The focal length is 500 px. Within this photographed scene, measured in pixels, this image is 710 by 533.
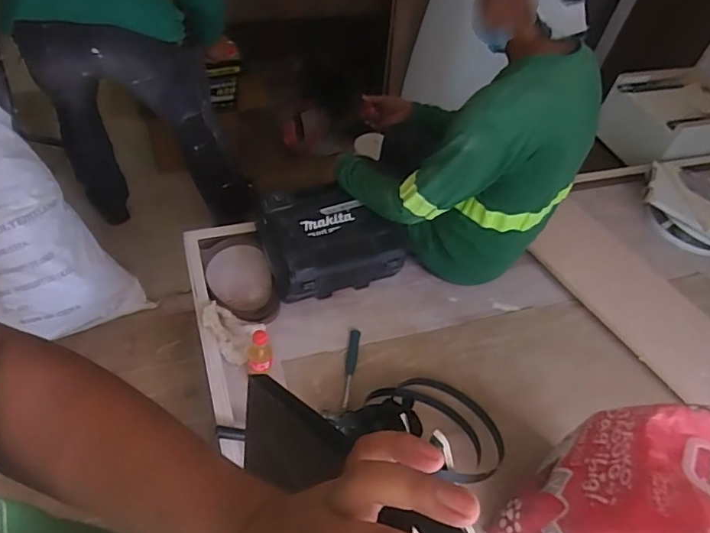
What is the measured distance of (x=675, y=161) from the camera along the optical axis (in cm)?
178.4

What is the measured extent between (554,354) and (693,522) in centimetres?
63.3

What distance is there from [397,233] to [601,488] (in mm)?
708

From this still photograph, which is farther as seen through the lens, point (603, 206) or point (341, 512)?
point (603, 206)

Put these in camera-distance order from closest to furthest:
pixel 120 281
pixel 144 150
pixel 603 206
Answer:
1. pixel 120 281
2. pixel 603 206
3. pixel 144 150

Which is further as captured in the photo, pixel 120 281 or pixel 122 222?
pixel 122 222

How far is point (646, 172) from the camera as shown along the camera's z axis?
1.686 m

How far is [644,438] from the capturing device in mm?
769

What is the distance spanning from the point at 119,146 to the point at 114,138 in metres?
0.038

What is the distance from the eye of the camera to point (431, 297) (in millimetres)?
1325

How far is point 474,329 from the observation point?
1.288 meters

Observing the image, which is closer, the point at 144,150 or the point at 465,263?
the point at 465,263

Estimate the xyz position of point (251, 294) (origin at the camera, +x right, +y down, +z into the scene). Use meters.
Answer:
(-0.272, 0.075, 1.301)

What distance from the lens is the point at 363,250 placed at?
1.251m

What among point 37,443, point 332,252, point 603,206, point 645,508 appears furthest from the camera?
point 603,206

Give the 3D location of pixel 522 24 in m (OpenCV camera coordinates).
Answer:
(0.333, -0.485, 1.049)

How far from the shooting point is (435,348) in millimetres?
1235

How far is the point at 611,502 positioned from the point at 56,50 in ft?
4.473

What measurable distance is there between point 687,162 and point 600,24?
2.931 ft

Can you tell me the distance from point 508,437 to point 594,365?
32.4cm

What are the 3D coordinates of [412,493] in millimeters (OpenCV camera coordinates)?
(24, 96, 211)

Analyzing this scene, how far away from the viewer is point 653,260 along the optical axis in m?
1.528

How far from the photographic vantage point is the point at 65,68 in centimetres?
112.9
